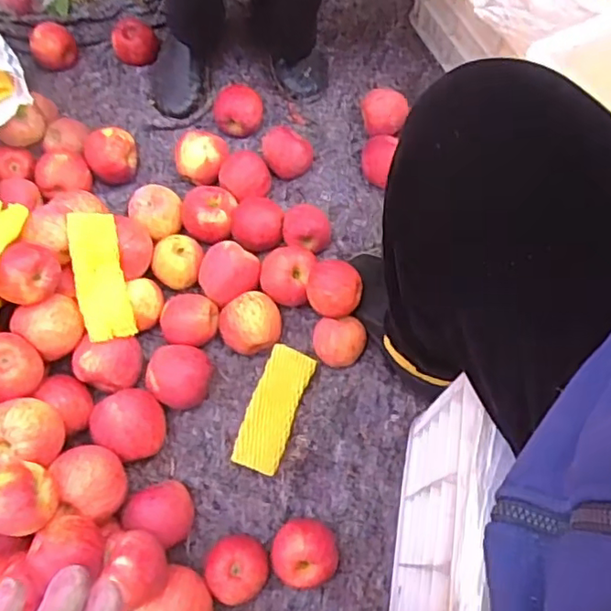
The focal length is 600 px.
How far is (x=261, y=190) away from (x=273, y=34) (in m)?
0.307

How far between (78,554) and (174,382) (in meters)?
0.211

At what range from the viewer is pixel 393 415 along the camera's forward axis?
0.767 m

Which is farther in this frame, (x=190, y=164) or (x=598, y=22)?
(x=190, y=164)

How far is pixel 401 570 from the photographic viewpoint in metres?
0.678

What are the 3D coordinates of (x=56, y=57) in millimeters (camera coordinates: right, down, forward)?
(-395, -394, 949)

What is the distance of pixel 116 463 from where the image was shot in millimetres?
683

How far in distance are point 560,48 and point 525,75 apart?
0.753 ft

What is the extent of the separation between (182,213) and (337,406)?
33.6 centimetres

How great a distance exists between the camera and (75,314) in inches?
28.29

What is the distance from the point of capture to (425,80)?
929 millimetres

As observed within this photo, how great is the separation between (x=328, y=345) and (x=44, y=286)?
1.129 ft

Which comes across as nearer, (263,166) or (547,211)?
(547,211)

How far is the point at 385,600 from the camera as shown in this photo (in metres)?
0.706

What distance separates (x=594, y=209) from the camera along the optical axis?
38.9cm

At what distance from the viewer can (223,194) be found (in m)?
0.824

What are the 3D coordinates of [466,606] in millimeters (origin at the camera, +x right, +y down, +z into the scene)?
(118, 221, 438)

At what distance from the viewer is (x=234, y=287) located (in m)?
0.774

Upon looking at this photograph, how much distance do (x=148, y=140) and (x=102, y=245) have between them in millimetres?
266

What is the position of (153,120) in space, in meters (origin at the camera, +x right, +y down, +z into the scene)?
(-0.233, -0.283, 0.914)

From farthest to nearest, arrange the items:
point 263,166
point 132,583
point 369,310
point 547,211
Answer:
point 263,166
point 369,310
point 132,583
point 547,211

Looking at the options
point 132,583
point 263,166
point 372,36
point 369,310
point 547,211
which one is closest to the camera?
point 547,211

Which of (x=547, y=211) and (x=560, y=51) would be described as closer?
(x=547, y=211)
